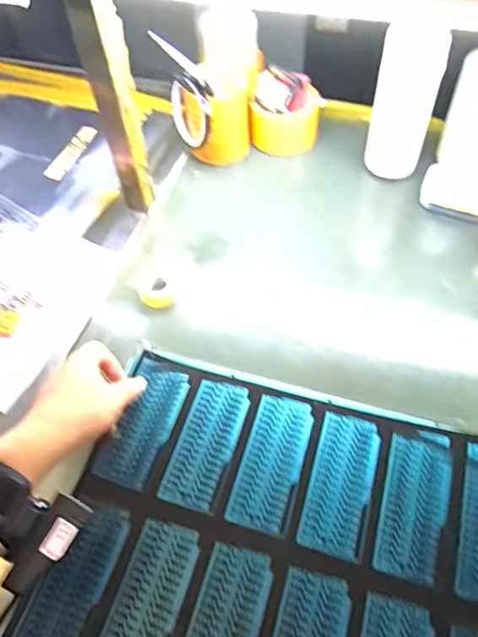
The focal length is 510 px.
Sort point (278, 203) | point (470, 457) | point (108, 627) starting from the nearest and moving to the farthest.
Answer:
1. point (108, 627)
2. point (470, 457)
3. point (278, 203)

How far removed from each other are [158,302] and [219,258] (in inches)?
3.97

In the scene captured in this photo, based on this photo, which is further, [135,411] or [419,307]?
[419,307]

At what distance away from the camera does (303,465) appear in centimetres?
46.9

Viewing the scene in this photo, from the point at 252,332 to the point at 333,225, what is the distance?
200mm

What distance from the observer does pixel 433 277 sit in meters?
0.600

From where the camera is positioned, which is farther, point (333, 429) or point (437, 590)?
point (333, 429)

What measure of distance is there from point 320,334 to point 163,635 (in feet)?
1.062

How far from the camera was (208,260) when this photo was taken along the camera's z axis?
62.7 cm

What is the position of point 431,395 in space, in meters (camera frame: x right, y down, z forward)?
(0.193, 0.078, 0.514)

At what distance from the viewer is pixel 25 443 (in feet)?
1.226

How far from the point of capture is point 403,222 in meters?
0.654

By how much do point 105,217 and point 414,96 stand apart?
404 millimetres

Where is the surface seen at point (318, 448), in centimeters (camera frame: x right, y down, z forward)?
(7.4, 12.1, 47.7)

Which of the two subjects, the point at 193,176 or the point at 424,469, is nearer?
the point at 424,469

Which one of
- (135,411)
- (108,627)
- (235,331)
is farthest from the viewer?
(235,331)

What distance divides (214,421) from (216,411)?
0.034 ft

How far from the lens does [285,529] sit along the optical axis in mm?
439

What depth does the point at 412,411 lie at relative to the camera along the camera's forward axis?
0.505 meters

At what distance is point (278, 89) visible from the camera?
2.294ft

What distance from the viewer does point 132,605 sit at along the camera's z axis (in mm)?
410

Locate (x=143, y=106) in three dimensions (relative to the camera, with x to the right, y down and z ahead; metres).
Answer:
(-0.145, -0.320, 0.774)

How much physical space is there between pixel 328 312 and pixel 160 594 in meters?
0.335
